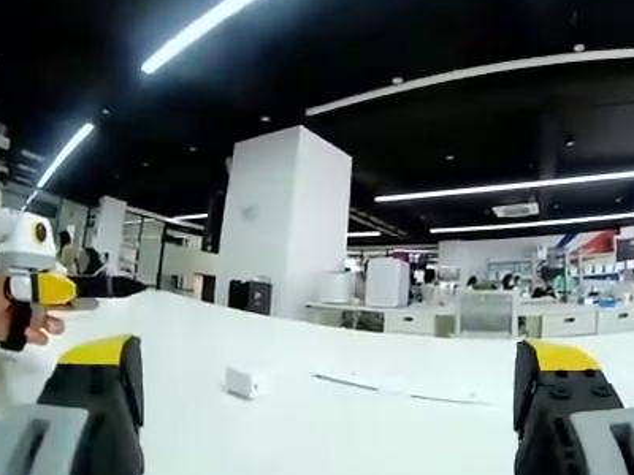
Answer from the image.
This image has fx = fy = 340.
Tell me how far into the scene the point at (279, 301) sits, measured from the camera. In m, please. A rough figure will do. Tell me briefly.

Roughly 3.1 m from the viewpoint.

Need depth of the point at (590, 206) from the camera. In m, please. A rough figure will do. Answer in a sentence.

That's 4.8 m.

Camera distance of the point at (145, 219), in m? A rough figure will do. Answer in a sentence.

The camera is 5.8 m from the point at (145, 219).

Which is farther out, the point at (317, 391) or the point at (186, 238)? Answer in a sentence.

I'd go with the point at (186, 238).

